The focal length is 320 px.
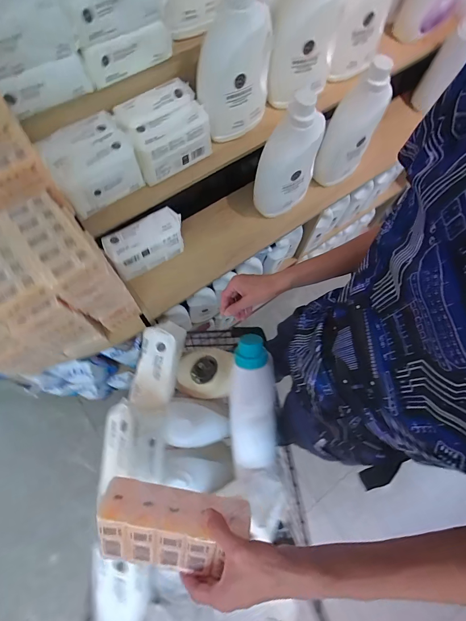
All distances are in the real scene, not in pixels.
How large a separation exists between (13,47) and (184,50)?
374mm

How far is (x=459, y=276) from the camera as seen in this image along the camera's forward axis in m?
0.23

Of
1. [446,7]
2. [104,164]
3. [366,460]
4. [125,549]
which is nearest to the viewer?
[125,549]

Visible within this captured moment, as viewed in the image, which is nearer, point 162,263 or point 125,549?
point 125,549

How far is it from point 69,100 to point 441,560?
0.95 m

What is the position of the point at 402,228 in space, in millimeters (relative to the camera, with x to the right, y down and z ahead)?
(167, -81, 314)

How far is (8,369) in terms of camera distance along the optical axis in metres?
0.63

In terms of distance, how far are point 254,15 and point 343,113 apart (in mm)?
302

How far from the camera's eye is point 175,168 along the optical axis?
78.1 cm

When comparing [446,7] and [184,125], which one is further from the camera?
[446,7]

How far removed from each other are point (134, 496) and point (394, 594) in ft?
0.96

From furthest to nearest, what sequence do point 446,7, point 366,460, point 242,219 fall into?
point 446,7, point 242,219, point 366,460

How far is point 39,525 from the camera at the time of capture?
122.8 centimetres

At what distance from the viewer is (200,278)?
0.84 m

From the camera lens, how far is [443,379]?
26.0 centimetres

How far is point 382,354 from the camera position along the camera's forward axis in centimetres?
35.0

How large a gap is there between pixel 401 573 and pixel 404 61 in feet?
4.55

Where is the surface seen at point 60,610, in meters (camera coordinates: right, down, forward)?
(-0.609, 1.061, 1.123)

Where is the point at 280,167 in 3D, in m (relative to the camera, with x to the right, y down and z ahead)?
(0.114, -0.346, 0.767)

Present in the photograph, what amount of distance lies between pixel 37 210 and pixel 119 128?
0.984 ft

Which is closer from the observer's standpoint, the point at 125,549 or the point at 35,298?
the point at 125,549

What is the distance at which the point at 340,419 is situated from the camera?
0.49 m

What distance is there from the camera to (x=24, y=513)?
1.24 m
